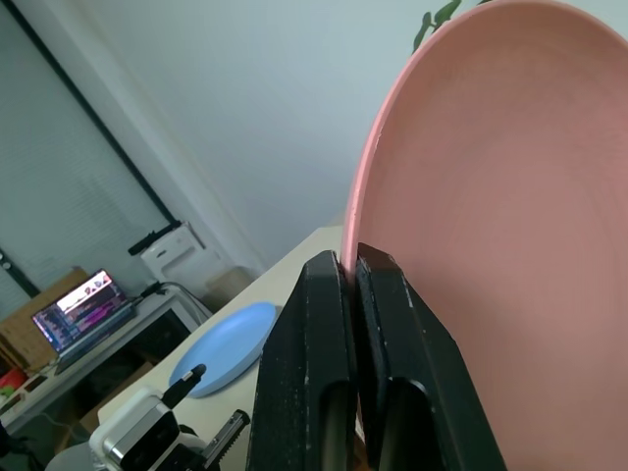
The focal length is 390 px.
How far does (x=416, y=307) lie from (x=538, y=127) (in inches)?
4.58

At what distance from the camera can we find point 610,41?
137 millimetres

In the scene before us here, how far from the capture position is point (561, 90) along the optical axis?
0.478ft

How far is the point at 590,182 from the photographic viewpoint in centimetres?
15.3

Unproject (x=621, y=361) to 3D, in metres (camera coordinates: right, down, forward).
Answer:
(0.112, 0.046, 0.136)

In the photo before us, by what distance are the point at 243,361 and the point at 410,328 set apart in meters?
0.500

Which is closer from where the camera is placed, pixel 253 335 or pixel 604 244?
pixel 604 244

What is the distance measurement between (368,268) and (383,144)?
44 millimetres

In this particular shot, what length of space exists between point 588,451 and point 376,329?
109 millimetres

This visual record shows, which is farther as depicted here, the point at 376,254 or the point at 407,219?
the point at 407,219

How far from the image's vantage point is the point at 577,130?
15.2 centimetres

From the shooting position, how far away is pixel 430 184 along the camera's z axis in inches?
4.83

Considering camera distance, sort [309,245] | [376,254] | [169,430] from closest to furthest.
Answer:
[376,254]
[169,430]
[309,245]

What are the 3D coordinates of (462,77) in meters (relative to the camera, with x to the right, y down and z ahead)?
(0.049, -0.050, 0.122)

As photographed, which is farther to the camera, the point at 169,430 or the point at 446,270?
the point at 169,430

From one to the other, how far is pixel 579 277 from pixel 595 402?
1.72 inches

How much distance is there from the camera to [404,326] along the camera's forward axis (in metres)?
0.066

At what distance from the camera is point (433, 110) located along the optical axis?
11.9 cm

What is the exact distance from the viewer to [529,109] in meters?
0.143

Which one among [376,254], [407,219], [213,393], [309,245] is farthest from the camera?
[309,245]

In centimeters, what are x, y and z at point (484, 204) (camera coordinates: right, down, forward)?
(6.1, -1.0, 13.4)

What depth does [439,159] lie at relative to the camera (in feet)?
0.409
